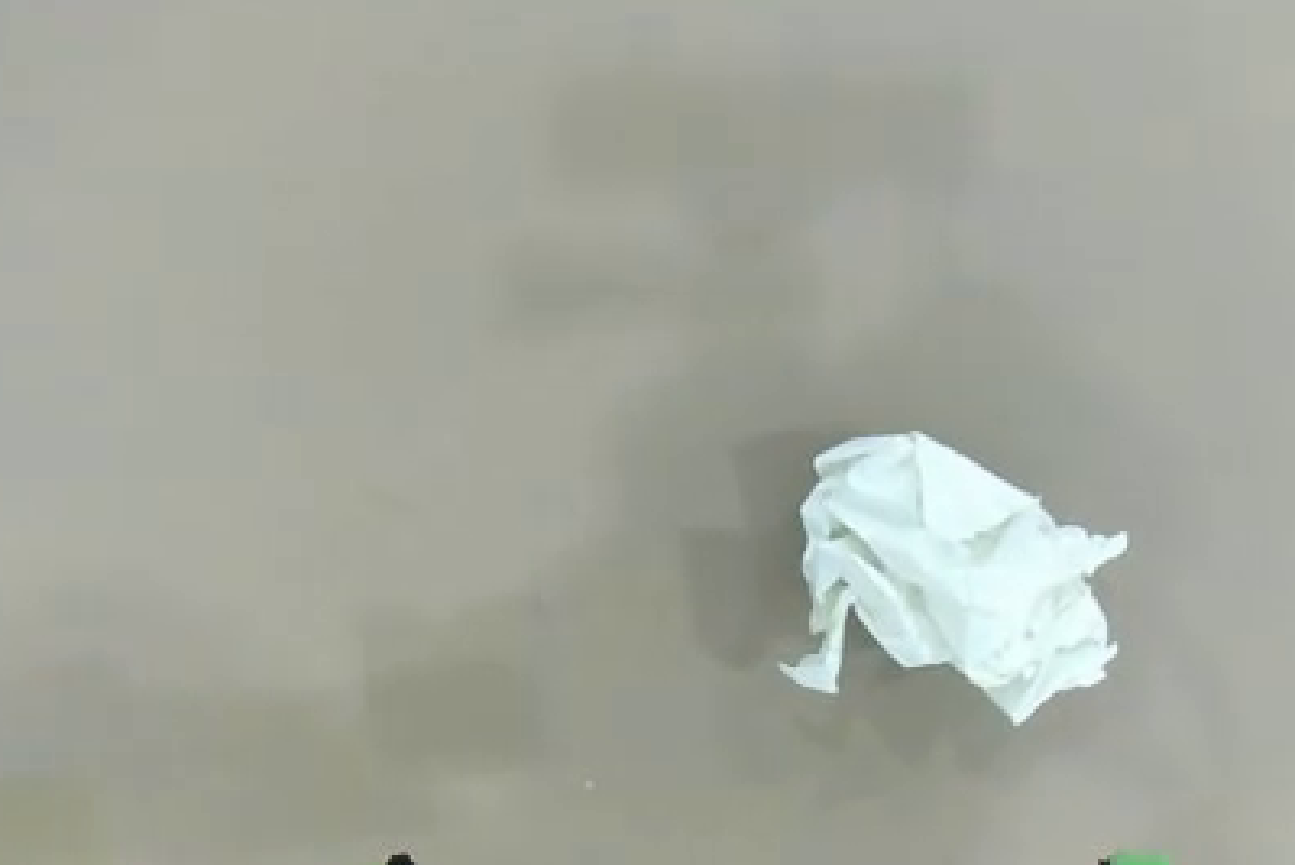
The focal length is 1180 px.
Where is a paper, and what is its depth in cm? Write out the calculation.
Location: (950, 562)
Opposite edges: (804, 553), (1092, 597)
Size in the image = √((1092 − 804)² + (597 − 553)²) = 291 px
Real size ≈ 5.4 cm
Distance = focal length × real size / size in the image = 1180 × 5.4 / 291 = 21.9 cm
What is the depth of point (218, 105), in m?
0.206
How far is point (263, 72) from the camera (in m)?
0.206
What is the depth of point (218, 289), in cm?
21.4
